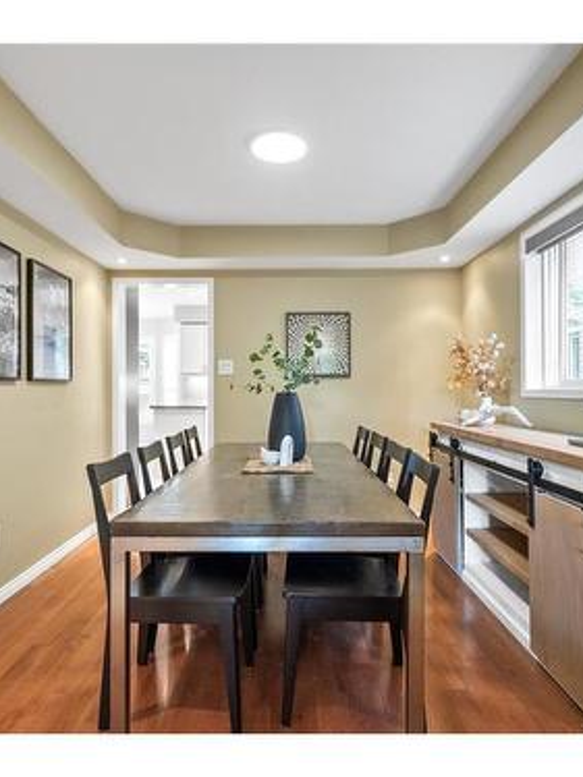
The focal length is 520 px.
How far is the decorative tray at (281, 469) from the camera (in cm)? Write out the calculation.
Edges: (242, 467), (313, 467)
Real size: about 31.3 cm
Size in pixels = 313 - 242 = 71 px
Distance from the camera = focal length * real size / size in pixels = 520 * 31.3 / 71 = 229.2 cm
